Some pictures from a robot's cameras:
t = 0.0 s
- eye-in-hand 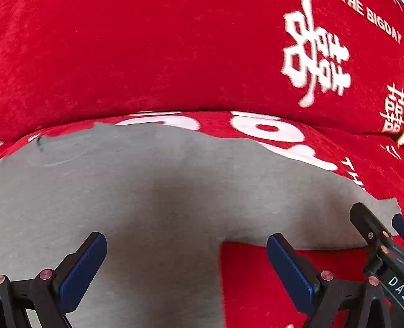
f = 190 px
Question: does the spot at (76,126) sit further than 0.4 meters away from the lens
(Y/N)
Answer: N

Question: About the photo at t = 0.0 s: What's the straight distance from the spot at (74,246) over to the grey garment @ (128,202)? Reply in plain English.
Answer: Roughly 0.074 meters in a straight line.

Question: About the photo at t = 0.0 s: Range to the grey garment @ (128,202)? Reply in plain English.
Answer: Maybe 0.184 meters.

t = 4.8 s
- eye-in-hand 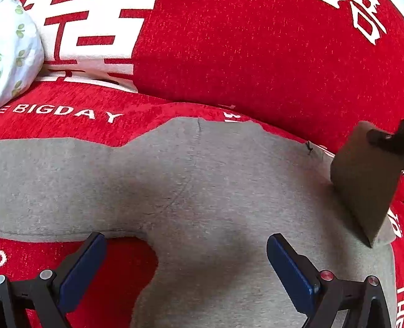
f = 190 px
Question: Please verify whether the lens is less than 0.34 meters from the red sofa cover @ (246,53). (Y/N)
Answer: Y

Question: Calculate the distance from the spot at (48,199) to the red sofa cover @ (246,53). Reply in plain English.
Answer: They're about 0.327 meters apart.

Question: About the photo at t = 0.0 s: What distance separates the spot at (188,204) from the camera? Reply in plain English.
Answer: Around 0.188 meters.

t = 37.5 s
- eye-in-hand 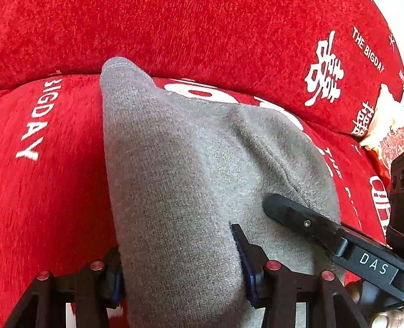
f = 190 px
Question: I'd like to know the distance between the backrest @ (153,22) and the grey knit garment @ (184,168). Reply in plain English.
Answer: 0.233 meters or so.

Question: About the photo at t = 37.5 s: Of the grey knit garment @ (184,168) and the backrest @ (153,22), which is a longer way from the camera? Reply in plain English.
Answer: The backrest is further.

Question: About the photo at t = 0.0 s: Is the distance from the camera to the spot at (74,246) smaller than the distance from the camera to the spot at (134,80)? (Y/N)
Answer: Y

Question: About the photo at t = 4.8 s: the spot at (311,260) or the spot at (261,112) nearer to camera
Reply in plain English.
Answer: The closer one is the spot at (311,260).

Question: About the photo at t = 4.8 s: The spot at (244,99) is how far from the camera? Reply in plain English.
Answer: Close to 0.326 meters.

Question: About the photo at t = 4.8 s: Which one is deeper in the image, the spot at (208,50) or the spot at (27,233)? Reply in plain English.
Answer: The spot at (208,50) is the more distant one.

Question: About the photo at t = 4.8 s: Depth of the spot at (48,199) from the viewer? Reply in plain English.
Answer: 0.130 meters or so.

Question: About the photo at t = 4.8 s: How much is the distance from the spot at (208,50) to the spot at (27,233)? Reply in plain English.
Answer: My estimate is 0.333 meters.

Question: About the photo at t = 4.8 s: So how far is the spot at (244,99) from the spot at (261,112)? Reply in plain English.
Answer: Approximately 0.042 meters.

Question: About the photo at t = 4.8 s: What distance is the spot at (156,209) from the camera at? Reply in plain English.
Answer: I'd say 0.155 meters.

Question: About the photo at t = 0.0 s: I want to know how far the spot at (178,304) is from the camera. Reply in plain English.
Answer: Its depth is about 0.121 meters.

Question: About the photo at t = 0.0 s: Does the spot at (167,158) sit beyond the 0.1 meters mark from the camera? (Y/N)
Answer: Y

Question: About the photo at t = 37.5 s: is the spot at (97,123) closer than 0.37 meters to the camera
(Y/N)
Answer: Y

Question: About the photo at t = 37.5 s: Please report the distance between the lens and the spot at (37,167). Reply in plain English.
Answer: Approximately 0.139 meters.

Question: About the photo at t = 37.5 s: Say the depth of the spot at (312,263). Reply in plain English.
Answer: 0.117 meters or so.

